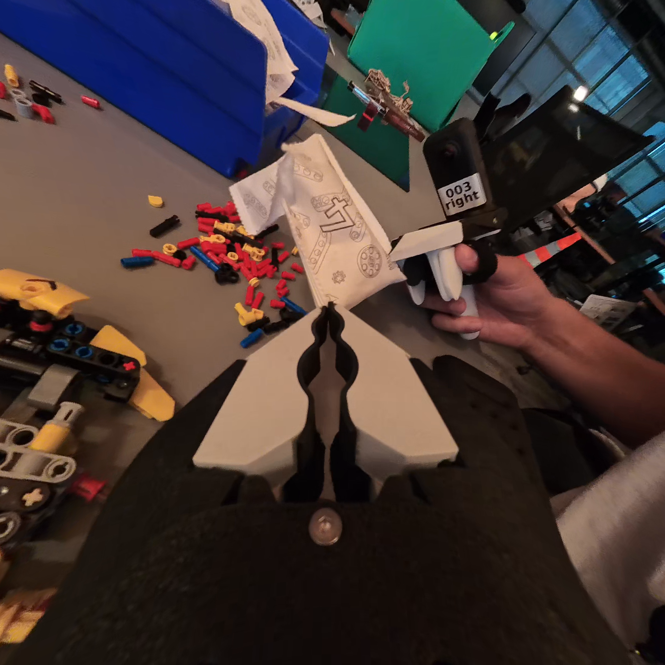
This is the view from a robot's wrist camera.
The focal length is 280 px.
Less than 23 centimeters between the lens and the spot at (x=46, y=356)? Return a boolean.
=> true
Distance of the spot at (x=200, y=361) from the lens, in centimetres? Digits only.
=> 15.5
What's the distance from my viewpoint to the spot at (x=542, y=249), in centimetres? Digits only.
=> 182.7
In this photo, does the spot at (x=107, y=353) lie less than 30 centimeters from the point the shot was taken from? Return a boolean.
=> true
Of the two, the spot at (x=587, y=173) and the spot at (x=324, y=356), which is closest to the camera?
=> spot at (x=324, y=356)
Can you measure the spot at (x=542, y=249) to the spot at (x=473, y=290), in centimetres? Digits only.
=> 205.2
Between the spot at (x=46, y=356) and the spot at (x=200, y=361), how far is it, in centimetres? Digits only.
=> 6.1
